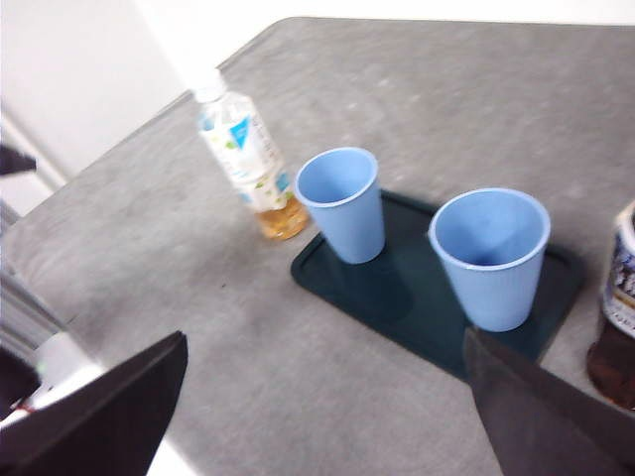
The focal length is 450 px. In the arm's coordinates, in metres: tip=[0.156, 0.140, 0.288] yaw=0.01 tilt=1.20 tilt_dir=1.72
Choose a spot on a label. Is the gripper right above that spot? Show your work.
Label: pixel (618, 297)
Going straight down, the gripper lands: below the image
Offset right in the image ~ 0.124 m
Offset up in the image ~ 0.093 m
Image right, in the arm's axes = (cos(yaw), sin(yaw)) = (cos(0.01), sin(0.01)) = (1.000, 0.010)
Image up, in the arm's axes = (-sin(yaw), cos(yaw)) = (-0.010, 1.000)
Move = offset right * image right + offset up * image up = 0.124 * (1.000, 0.010) + 0.093 * (-0.010, 1.000) = (0.123, 0.094) m
Target = tip + move = (0.156, 0.140) + (0.123, 0.094) = (0.279, 0.234) m
Length of the move = sqrt(0.123**2 + 0.094**2) = 0.155 m
Lined up (within 0.02 m)? 0.155 >= 0.02, so no
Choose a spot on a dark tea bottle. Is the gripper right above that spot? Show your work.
Dark tea bottle: pixel (611, 354)
Going straight down, the gripper lands: below the image
Offset right in the image ~ 0.126 m
Offset up in the image ~ 0.093 m
Image right, in the arm's axes = (cos(yaw), sin(yaw)) = (cos(0.01), sin(0.01)) = (1.000, 0.010)
Image up, in the arm's axes = (-sin(yaw), cos(yaw)) = (-0.010, 1.000)
Move = offset right * image right + offset up * image up = 0.126 * (1.000, 0.010) + 0.093 * (-0.010, 1.000) = (0.125, 0.094) m
Target = tip + move = (0.156, 0.140) + (0.125, 0.094) = (0.281, 0.234) m
Length of the move = sqrt(0.125**2 + 0.094**2) = 0.156 m
Lined up (within 0.02 m)? 0.156 >= 0.02, so no
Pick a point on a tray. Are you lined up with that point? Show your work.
Tray: pixel (400, 295)
Going straight down, the gripper lands: below the image
Offset right in the image ~ -0.011 m
Offset up in the image ~ 0.211 m
Image right, in the arm's axes = (cos(yaw), sin(yaw)) = (cos(0.01), sin(0.01)) = (1.000, 0.010)
Image up, in the arm's axes = (-sin(yaw), cos(yaw)) = (-0.010, 1.000)
Move = offset right * image right + offset up * image up = -0.011 * (1.000, 0.010) + 0.211 * (-0.010, 1.000) = (-0.013, 0.211) m
Target = tip + move = (0.156, 0.140) + (-0.013, 0.211) = (0.143, 0.351) m
Length of the move = sqrt((-0.013)**2 + 0.211**2) = 0.211 m
Lined up (within 0.02 m)? 0.211 >= 0.02, so no
